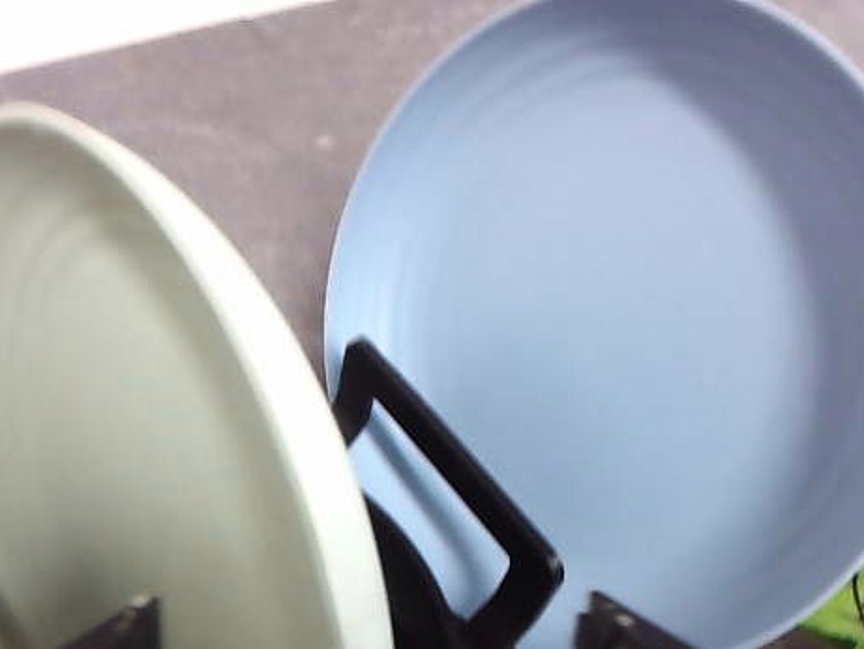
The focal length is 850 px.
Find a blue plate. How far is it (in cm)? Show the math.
Location: (641, 308)
Opposite edges: (459, 45), (847, 574)
Size in the image = sqrt((847 - 459)^2 + (574 - 45)^2) = 656 px
Real size ≈ 19.8 cm
Depth = focal length * real size / size in the image = 850 * 19.8 / 656 = 25.7 cm
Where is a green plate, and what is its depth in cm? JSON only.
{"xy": [141, 488], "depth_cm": 21.8}
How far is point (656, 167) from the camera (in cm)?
26.0
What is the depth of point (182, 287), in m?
0.175
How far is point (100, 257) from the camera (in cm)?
20.1
